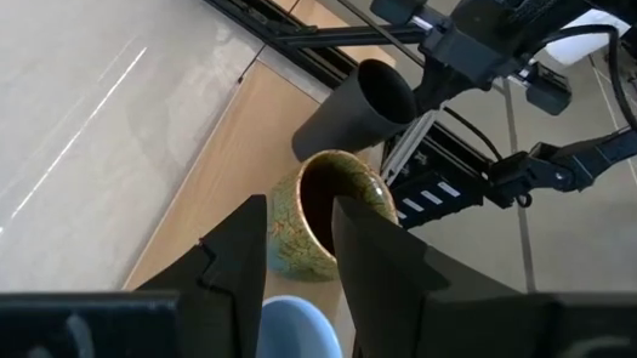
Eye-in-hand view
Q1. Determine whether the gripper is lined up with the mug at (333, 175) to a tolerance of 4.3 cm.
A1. no

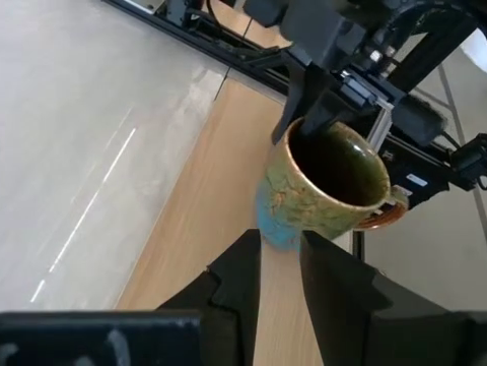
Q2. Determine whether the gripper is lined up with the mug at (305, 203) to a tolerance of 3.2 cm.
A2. no

